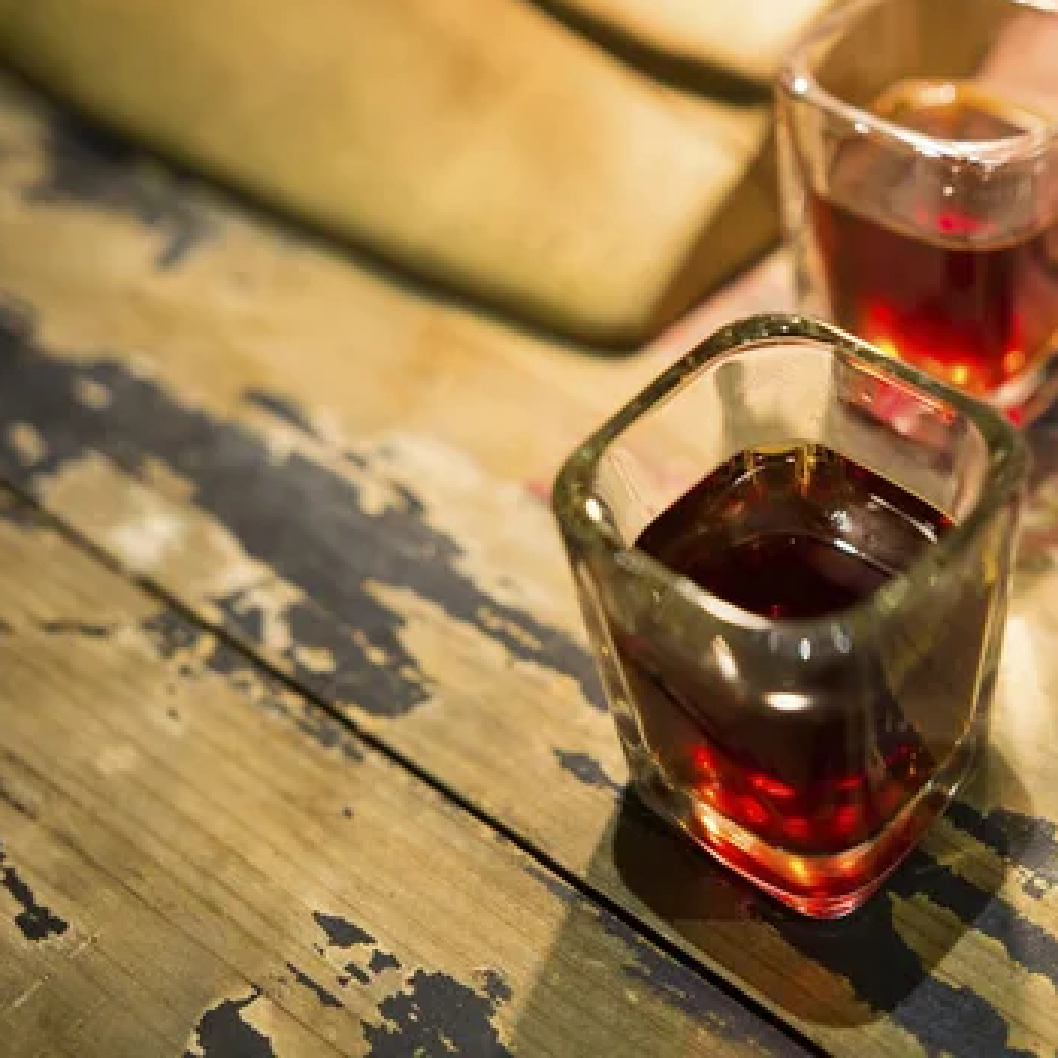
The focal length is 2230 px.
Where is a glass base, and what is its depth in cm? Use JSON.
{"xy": [811, 869], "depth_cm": 28.5}
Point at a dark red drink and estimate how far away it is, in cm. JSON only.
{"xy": [835, 705], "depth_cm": 26.4}
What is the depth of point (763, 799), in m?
0.278
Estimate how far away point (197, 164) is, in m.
0.415
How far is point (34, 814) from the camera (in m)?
0.311
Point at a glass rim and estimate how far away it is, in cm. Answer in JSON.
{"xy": [766, 334], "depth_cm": 28.9}
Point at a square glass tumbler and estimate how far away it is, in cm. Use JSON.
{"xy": [820, 684], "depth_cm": 26.1}
